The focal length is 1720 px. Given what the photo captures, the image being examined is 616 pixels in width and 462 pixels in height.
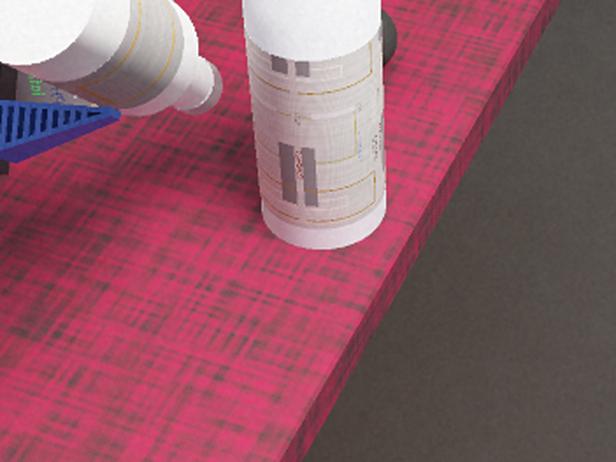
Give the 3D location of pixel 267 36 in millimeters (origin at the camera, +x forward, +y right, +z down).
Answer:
(835, -20, -95)

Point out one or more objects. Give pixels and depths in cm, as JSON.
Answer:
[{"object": "bottle", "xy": [315, 65], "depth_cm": 83.8}]

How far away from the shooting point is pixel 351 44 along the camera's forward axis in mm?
836

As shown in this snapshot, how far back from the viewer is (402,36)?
105.6 centimetres

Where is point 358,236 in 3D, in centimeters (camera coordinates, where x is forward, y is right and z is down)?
(92.6, 2.7, 0.3)

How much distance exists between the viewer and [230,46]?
3.466ft

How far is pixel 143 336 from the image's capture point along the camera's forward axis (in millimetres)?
886

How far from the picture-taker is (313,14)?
819mm

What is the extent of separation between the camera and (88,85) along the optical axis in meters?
0.73

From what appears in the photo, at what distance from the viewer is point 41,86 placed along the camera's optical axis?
0.97 m

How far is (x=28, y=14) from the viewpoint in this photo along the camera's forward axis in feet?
2.25
